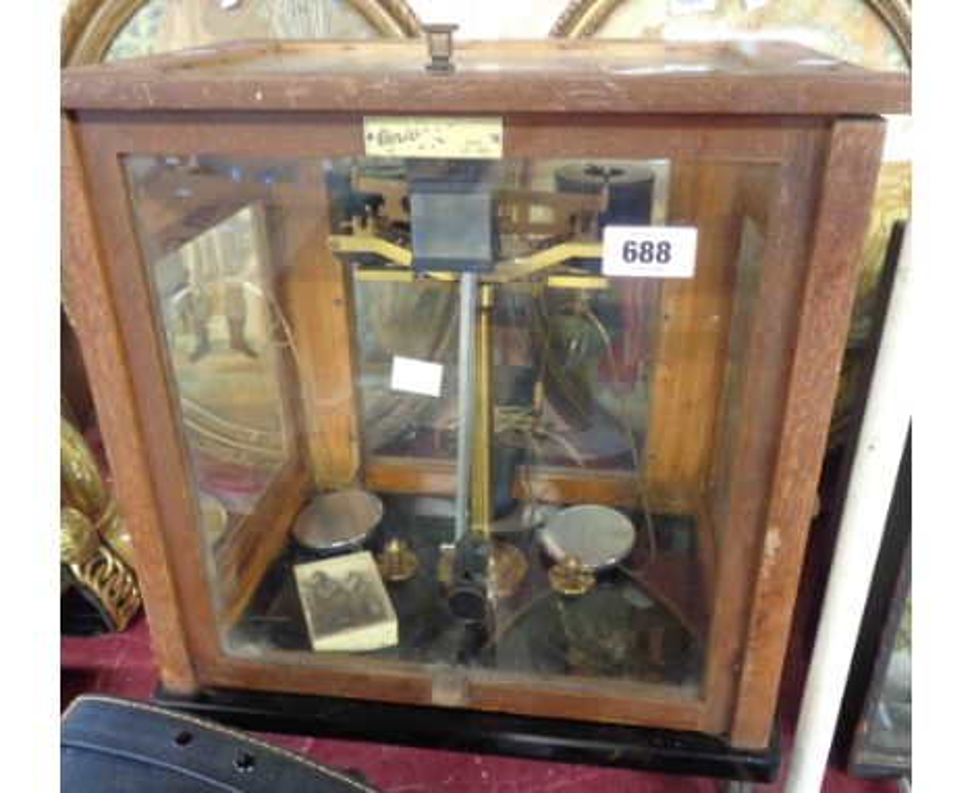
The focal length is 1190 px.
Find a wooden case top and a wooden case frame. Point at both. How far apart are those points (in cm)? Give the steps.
Wooden case top: pixel (484, 77), depth ≈ 52.1 cm
Wooden case frame: pixel (767, 391), depth ≈ 57.1 cm
Gap across the image ≈ 19.4 cm
Depth gap = 57.1 - 52.1 = 5.0 cm
Distance = √(gap across the image² + depth gap²) = √(19.4² + 5.0²) = 20.0 cm
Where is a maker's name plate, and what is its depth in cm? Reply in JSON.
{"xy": [433, 138], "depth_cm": 53.5}
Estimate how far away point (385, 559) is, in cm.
77.0
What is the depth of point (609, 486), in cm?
79.3
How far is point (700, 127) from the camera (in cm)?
52.2
